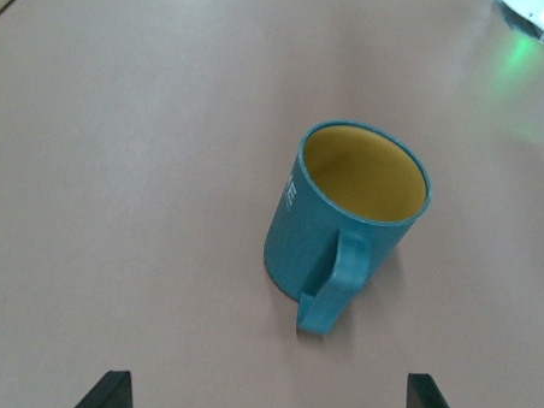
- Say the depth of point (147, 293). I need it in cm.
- approximately 28.1 cm
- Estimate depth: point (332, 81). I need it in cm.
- approximately 49.5 cm
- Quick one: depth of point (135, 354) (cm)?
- approximately 25.6 cm
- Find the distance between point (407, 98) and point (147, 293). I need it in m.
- approximately 0.366 m
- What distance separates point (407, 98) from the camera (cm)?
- approximately 51.3 cm
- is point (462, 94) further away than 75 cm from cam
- no
